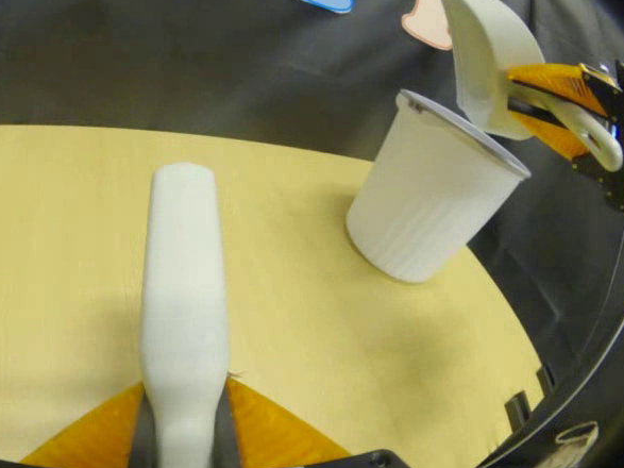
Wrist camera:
- How much larger is the depth of the spot at pixel (332, 243) than that of the spot at pixel (196, 260) in millimeters?
- The spot at pixel (332, 243) is 395 mm farther back.
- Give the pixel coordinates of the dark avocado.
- I don't see the dark avocado anywhere in the frame.
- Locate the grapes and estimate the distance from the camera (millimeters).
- I can't spot any grapes.
